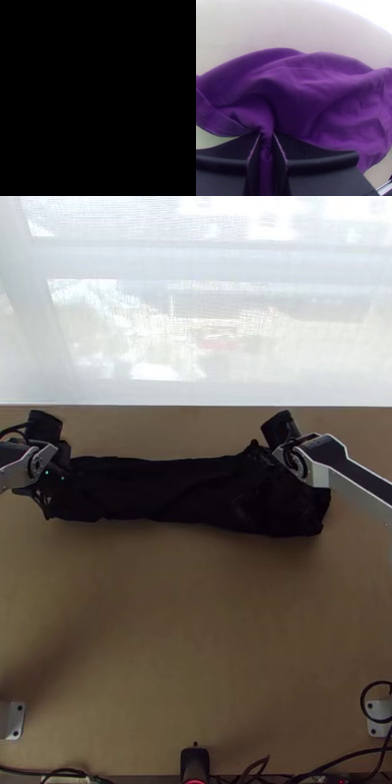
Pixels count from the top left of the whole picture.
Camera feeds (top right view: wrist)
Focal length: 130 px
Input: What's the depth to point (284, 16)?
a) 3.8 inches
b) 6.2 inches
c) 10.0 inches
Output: b)
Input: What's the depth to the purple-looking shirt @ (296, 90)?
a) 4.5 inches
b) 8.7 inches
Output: a)
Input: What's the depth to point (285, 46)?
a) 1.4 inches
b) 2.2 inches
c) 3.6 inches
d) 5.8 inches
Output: d)
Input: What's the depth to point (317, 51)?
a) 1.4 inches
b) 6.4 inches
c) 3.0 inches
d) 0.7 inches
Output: b)
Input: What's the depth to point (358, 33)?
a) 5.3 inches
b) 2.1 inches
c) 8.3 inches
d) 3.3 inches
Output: c)
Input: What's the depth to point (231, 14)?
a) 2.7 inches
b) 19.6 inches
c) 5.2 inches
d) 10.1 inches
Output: c)
